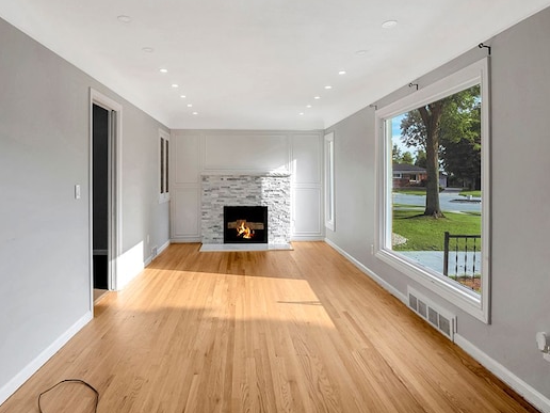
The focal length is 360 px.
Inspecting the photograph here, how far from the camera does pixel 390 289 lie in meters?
4.22

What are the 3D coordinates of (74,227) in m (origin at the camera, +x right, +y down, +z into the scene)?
(-1.72, 0.18, 2.96)

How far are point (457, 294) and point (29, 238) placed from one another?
3.19 metres

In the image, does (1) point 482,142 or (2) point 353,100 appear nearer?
(1) point 482,142

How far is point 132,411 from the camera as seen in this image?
2025 millimetres

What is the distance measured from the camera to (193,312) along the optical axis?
3545 mm

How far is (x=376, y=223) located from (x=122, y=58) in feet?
11.3

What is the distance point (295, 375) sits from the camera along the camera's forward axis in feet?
8.05

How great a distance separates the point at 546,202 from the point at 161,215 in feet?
18.5

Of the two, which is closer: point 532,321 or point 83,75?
point 532,321

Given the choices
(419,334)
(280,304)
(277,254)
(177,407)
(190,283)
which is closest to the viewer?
(177,407)

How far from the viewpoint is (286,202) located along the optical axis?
737 cm

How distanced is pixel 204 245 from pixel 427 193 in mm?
4508

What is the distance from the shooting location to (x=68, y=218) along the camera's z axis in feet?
9.39

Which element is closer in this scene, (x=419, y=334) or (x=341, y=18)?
(x=341, y=18)

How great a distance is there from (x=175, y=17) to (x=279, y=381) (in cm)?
262

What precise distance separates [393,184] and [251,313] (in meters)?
2.32

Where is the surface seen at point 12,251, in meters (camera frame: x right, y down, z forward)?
(-1.65, 0.28, 2.15)

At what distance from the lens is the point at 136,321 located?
3.29 metres

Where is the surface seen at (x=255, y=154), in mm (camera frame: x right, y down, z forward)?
(-423, -1092, 7382)

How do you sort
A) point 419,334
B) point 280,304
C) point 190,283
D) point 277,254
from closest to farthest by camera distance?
point 419,334 < point 280,304 < point 190,283 < point 277,254

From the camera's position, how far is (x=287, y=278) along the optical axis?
4.85m

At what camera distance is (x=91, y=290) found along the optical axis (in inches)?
131
